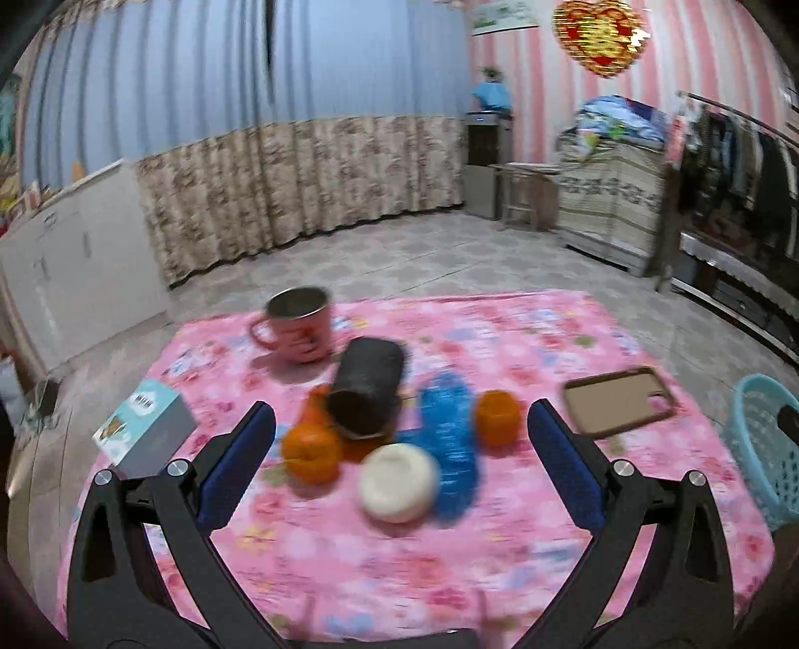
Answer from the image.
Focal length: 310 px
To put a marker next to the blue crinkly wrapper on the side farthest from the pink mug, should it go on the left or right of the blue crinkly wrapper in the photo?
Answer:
Right.
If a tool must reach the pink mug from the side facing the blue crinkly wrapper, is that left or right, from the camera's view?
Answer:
Right.
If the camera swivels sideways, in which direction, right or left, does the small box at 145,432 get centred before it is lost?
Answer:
Left.
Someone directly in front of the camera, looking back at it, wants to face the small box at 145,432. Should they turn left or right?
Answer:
Right.
